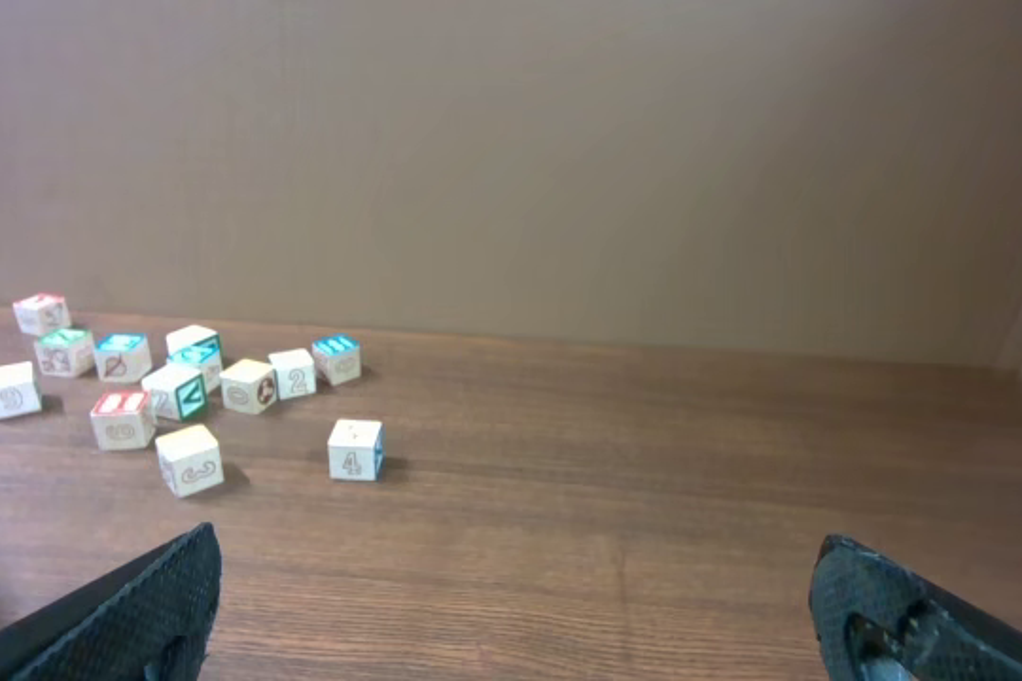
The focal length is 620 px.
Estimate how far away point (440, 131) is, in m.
0.56
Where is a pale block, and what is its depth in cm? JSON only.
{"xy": [6, 381], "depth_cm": 44.2}
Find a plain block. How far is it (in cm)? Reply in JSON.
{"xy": [292, 362], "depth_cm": 49.7}
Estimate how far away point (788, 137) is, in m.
0.56
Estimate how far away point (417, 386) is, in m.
0.53
